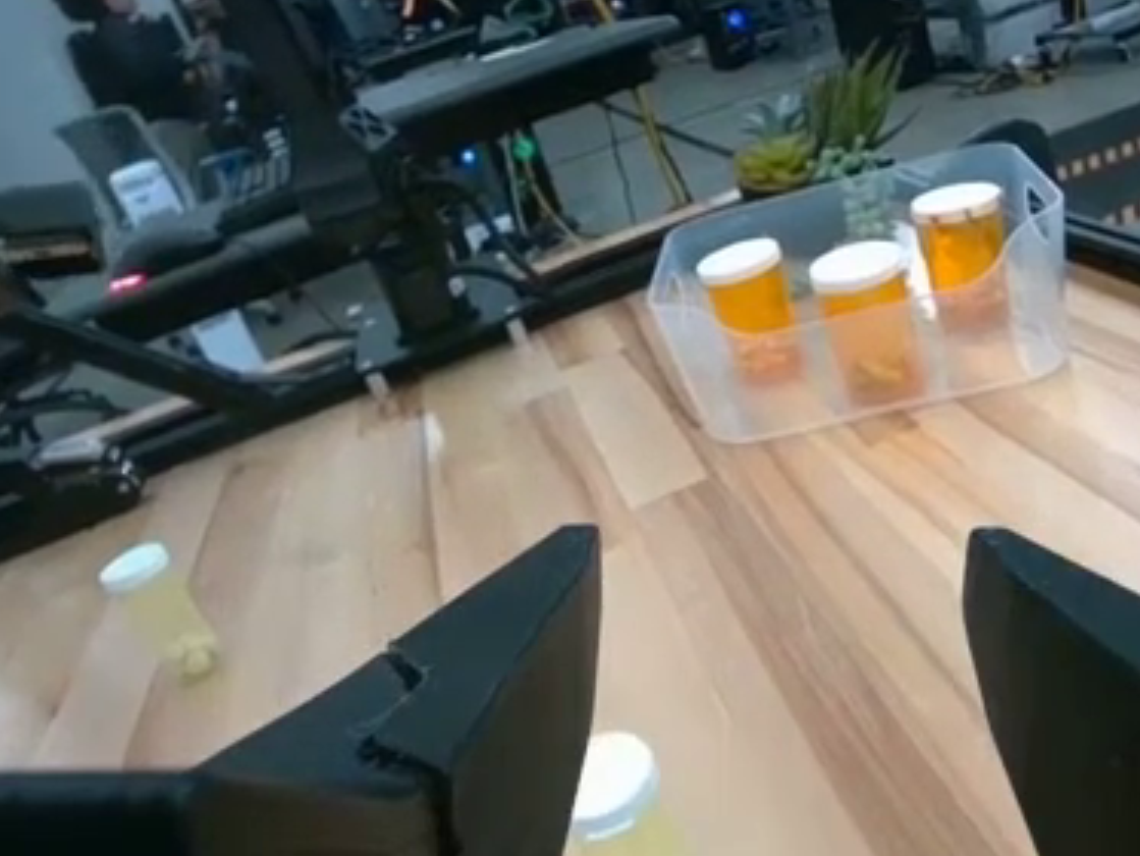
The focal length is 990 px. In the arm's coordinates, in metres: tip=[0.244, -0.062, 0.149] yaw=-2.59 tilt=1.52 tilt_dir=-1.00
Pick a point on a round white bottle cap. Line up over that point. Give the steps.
Round white bottle cap: pixel (142, 560)
Spot straight below the gripper: below the image
Gap right in the image ≈ -0.294 m
Gap up in the image ≈ 0.268 m
Image right, in the arm's axes = (cos(yaw), sin(yaw)) = (cos(-2.59), sin(-2.59)) = (-0.852, -0.524)
Image up, in the arm's axes = (-sin(yaw), cos(yaw)) = (0.524, -0.852)
Move = gap right × image right + gap up × image up = -0.294 × (-0.852, -0.524) + 0.268 × (0.524, -0.852) = (0.391, -0.074) m
Target = tip + move = (0.244, -0.062) + (0.391, -0.074) = (0.635, -0.136) m
Distance to move = √(0.391² + (-0.074)²) = 0.398 m
Lined up to begin with (within 0.02 m)? 0.398 ≥ 0.02, so no
